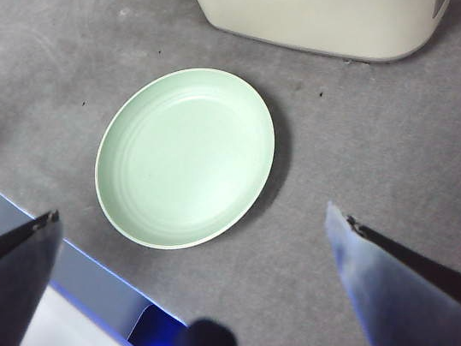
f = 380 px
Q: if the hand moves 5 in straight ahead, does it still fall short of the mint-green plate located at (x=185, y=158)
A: Yes.
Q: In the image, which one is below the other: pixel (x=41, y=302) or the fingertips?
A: Pixel (x=41, y=302).
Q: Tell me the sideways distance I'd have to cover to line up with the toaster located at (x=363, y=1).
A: 5.1 in to the right.
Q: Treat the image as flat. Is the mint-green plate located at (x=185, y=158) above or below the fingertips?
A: Above.
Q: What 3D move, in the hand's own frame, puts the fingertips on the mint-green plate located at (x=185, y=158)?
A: 0.5 in to the left, 3.4 in down, 10.2 in forward.
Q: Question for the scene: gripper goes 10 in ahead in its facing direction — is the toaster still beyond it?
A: No.
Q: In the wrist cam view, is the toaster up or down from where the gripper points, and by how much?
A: 2.7 in up.
